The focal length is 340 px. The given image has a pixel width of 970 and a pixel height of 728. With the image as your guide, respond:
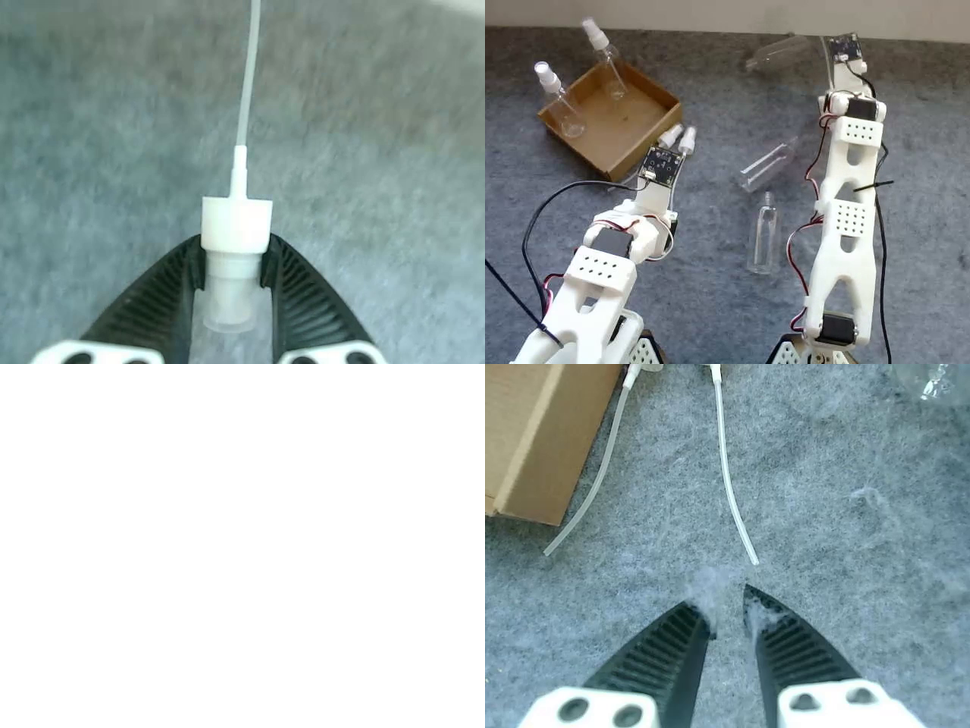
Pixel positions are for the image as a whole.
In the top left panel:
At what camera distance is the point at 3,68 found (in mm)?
168

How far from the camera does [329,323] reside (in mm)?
87

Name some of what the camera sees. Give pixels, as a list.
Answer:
- dip tube (236, 222)

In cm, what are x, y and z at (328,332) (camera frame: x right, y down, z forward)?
(1.9, 3.7, 8.5)

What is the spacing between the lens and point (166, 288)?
97mm

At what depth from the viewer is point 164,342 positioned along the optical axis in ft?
0.262

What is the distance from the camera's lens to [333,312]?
91 millimetres

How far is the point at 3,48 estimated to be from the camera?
0.558 ft

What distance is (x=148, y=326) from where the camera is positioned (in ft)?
0.275

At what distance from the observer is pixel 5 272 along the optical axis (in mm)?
149
